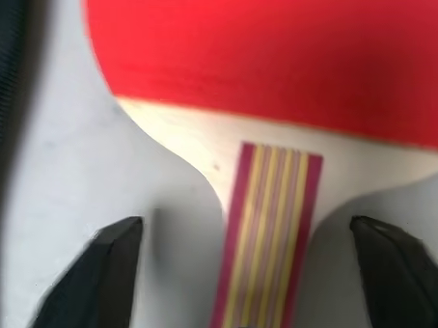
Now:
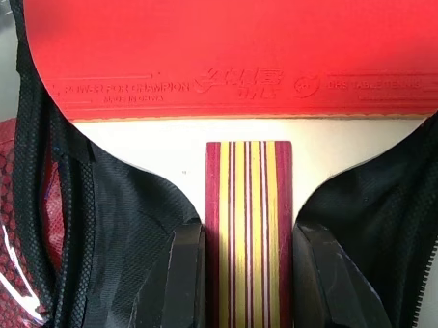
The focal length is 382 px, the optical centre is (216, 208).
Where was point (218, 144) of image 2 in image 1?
moved
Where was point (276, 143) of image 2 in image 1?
moved
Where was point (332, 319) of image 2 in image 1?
on the gripper
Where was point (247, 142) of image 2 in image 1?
moved
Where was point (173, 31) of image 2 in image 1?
out of view
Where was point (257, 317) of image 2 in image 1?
moved
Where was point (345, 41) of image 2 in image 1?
out of view
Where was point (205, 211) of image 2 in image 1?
moved
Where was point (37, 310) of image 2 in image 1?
out of view
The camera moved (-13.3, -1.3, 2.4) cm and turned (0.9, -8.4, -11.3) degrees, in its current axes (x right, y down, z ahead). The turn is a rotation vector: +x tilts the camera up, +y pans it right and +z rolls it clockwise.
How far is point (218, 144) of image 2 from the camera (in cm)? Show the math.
In image 1: it moved, so can't triangulate
Depth ~ 11.1 cm
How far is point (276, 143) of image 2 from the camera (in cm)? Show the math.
In image 1: it moved, so can't triangulate
Depth ~ 11.0 cm
